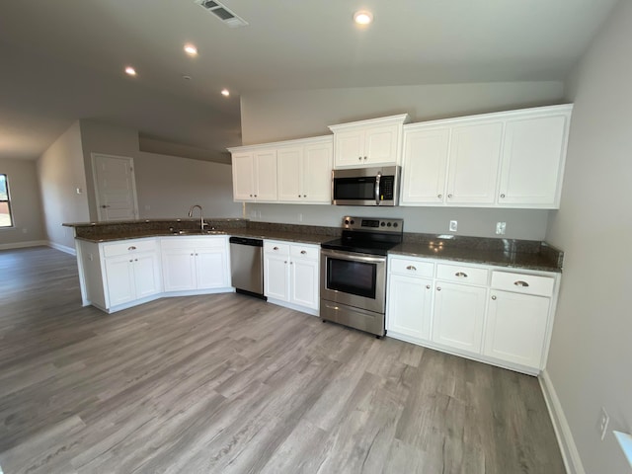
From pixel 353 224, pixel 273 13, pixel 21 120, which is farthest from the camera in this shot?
pixel 21 120

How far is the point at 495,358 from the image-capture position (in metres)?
2.30

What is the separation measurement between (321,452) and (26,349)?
3045mm

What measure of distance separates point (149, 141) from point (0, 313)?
5.39 meters

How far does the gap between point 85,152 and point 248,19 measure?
222 inches

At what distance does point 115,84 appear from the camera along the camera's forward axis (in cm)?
451

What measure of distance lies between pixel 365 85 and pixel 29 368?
437 cm

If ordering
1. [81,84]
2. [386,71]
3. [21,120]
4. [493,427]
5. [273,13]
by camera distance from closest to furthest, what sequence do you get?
[493,427] < [273,13] < [386,71] < [81,84] < [21,120]

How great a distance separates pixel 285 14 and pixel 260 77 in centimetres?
144

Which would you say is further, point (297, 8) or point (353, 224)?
point (353, 224)

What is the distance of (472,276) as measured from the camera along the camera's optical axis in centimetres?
231

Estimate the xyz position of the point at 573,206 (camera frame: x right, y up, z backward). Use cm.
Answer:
(190, 22, -192)

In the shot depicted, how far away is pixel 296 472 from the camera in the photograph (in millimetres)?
1425

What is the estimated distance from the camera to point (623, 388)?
1.15 meters

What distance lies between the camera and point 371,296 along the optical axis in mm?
2771

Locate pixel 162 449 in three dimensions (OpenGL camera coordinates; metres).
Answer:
(-0.91, -1.26, -1.54)

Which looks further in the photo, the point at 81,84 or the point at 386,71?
the point at 81,84

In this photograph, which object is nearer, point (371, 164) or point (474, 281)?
point (474, 281)

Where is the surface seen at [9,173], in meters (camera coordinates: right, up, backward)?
(-8.79, 1.83, -7.46)

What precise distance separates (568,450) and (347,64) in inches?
135

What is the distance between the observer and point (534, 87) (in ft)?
7.97

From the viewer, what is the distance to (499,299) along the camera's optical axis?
2.21 m

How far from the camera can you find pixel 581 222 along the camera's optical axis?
177 centimetres
